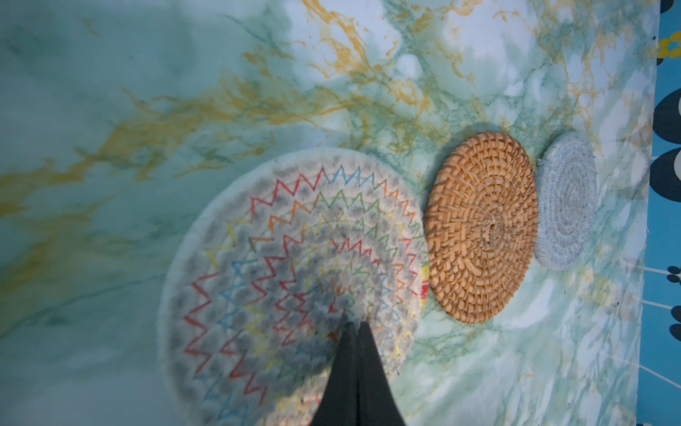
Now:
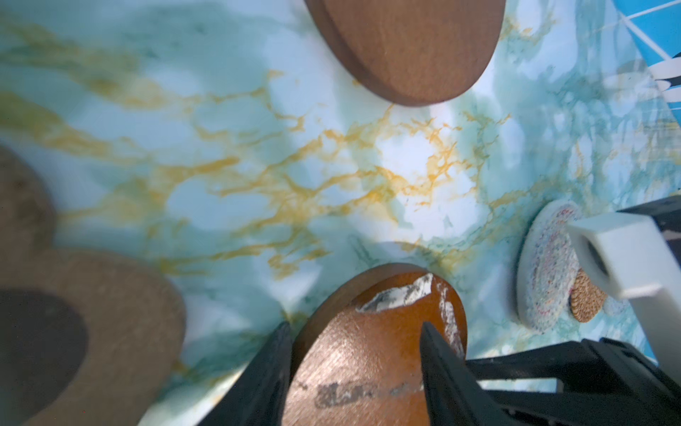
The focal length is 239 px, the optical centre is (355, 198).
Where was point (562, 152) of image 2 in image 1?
[237, 21]
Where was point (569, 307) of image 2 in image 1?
[451, 308]
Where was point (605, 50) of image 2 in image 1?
out of view
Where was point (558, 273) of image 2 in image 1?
[347, 292]
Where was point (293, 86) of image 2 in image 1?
out of view
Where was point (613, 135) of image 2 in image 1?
out of view
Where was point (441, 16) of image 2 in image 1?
out of view
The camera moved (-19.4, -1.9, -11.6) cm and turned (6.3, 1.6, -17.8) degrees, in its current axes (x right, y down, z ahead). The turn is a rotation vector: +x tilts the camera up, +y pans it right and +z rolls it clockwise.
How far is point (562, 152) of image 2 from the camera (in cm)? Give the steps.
Same point in image 1: (237, 21)
Lens distortion: small, but non-square pixels can throw off triangulation
Depth by eye ~ 19.7 cm
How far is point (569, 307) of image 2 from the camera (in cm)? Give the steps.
Same point in image 1: (451, 308)
Lens distortion: small
With the camera's turn undone = (451, 308) rotated by (-6.3, -1.6, 17.8) degrees = (405, 365)
Parallax in x = 405 - 569 = -164 px
Pixels from centre = 405 - 355 = 50 px
Depth = (focal length * move right - pixels from centre * move ahead) / parallax = (239 * (-19.4) - 50 * (-11.6)) / (-164) = (-4636.6 - (-580)) / (-164) = -4056.6 / (-164) = 24.7 cm
